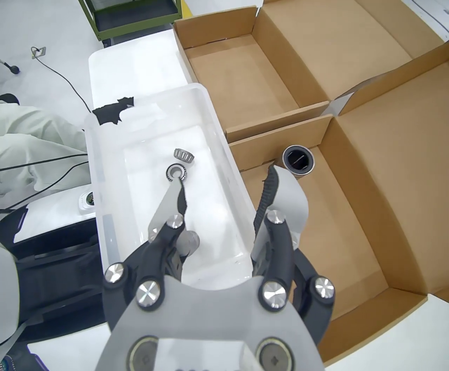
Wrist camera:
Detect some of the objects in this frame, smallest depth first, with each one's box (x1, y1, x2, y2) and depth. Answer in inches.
1. metal roller bearing: [174, 148, 194, 164]; 11.6 in
2. metal roller bearing: [166, 163, 187, 182]; 12.3 in
3. brown cardboard box: [259, 0, 443, 100]; 12.5 in
4. white plastic bin: [85, 83, 255, 289]; 12.9 in
5. brown cardboard box: [175, 7, 329, 142]; 15.2 in
6. green metal cart: [79, 0, 182, 47]; 45.5 in

